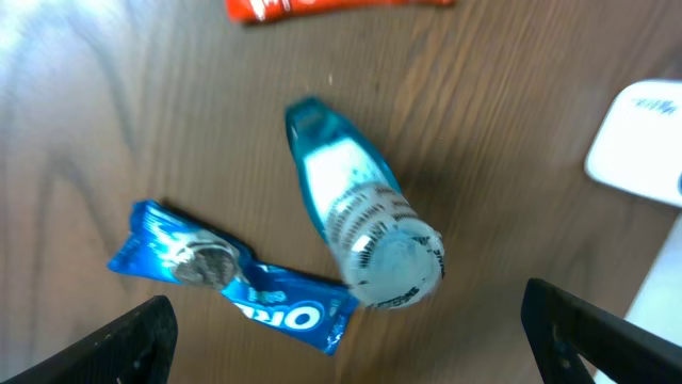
Query: Camera-relative depth: does the blue cookie packet move closer or farther to get to the bottle?
Result: closer
Query: So, is the bottle currently right of my fingers? (Y/N)
Result: Y
Query: Is the blue cookie packet to the right of the gripper? (Y/N)
Result: N
